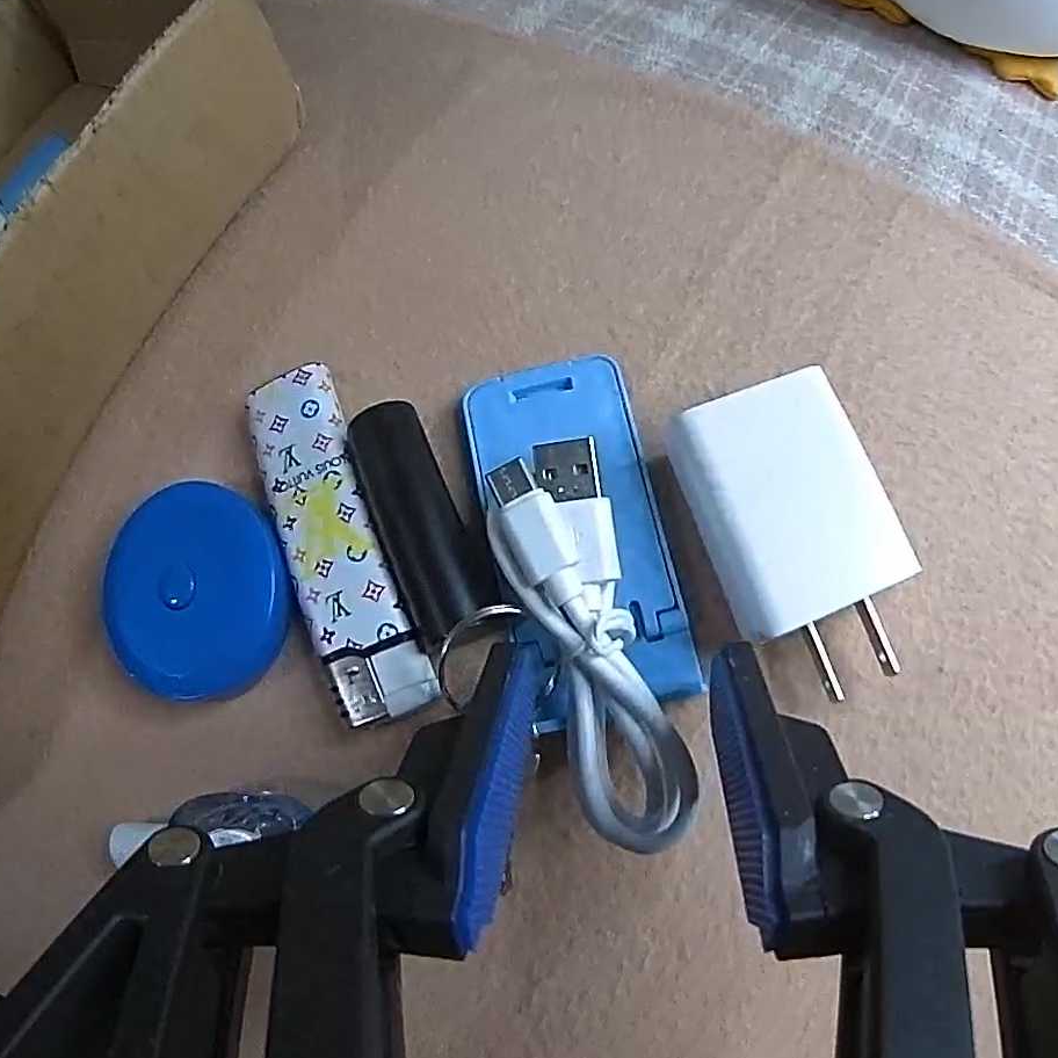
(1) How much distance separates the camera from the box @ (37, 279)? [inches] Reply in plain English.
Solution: Relative to the camera, the box @ (37, 279) sits at a depth of 4.5 inches.
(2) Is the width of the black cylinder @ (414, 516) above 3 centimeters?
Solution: No
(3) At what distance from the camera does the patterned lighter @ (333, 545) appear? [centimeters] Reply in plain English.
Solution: From the viewpoint of this photo, the patterned lighter @ (333, 545) is 14.1 centimeters away.
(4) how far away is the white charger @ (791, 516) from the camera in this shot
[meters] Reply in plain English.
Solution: The white charger @ (791, 516) is at a depth of 0.131 meters.
